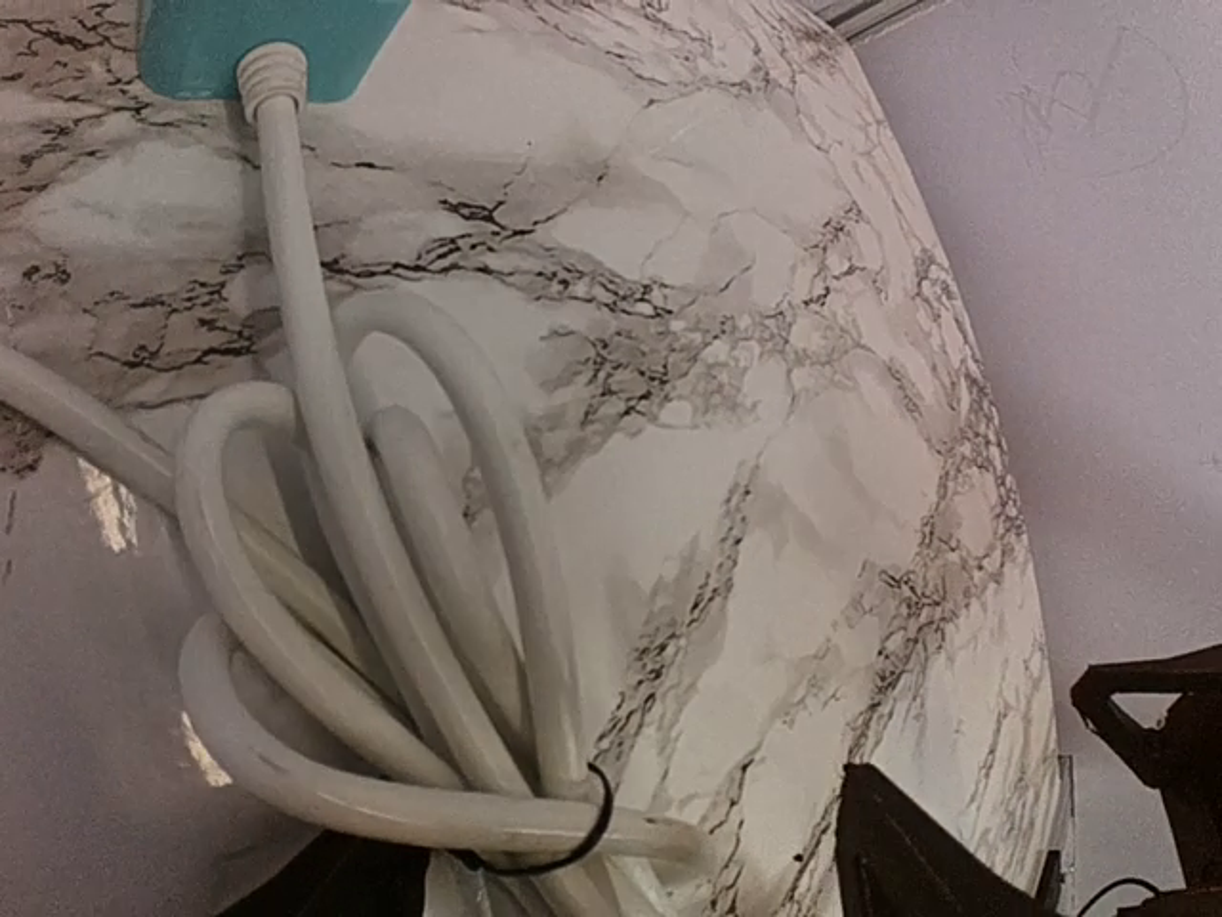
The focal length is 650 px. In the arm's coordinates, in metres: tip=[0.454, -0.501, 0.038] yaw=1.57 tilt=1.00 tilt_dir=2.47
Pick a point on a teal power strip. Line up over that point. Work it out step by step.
Teal power strip: pixel (193, 39)
Spot straight below the gripper: (629, 807)
Error right in the image ≈ -0.088 m
Error up in the image ≈ 0.119 m
Image right, in the arm's axes = (cos(yaw), sin(yaw)) = (cos(1.57), sin(1.57)) = (0.001, 1.000)
Image up, in the arm's axes = (-sin(yaw), cos(yaw)) = (-1.000, 0.001)
Move = error right · image right + error up · image up = -0.088 · (0.001, 1.000) + 0.119 · (-1.000, 0.001) = (-0.119, -0.088) m
Target = tip + move = (0.454, -0.501) + (-0.119, -0.088) = (0.335, -0.589) m
Length of the move = √((-0.119)² + (-0.088)²) = 0.148 m
Already lined up (within 0.02 m)? 0.148 ≥ 0.02, so no
